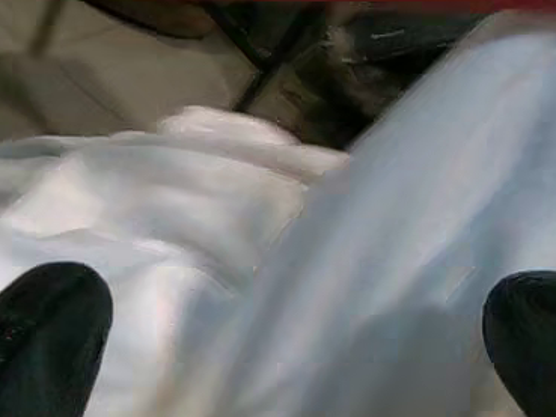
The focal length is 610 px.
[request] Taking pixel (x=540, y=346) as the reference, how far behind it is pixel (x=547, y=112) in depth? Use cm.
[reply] 3.7 cm
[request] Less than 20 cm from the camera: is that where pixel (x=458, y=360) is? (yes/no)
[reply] yes
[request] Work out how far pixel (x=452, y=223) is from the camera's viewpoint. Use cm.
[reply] 12.2 cm
